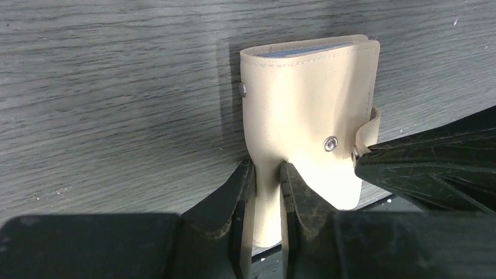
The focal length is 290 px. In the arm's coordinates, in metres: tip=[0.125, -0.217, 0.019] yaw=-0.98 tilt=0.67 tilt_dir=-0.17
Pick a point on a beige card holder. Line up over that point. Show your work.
Beige card holder: at (311, 118)
Spot straight below the gripper: (264, 169)
Offset right in the image ≈ 0.019 m
Offset up in the image ≈ 0.028 m
Image right, in the arm's axes = (cos(yaw), sin(yaw)) = (cos(-0.98), sin(-0.98)) = (0.557, -0.830)
Image up, in the arm's axes = (-sin(yaw), cos(yaw)) = (0.830, 0.557)
Move = offset right * image right + offset up * image up = 0.019 * (0.557, -0.830) + 0.028 * (0.830, 0.557) = (0.034, 0.000) m
Goal = tip + move = (0.125, -0.217) + (0.034, 0.000) = (0.159, -0.217) m
Distance to move = sqrt(0.034^2 + 0.000^2) = 0.034 m
Lined up before moving (within 0.02 m)? 0.034 >= 0.02, so no
